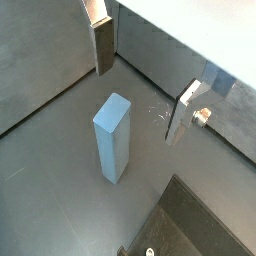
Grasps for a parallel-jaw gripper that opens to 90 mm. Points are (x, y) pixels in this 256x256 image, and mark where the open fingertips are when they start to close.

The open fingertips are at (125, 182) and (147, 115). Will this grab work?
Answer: No

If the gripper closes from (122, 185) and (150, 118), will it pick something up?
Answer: No

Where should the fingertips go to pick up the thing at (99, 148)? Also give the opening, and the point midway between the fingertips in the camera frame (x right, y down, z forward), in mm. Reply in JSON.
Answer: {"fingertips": [[86, 136], [139, 128]], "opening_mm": 67, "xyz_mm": [-15, 3, 199]}

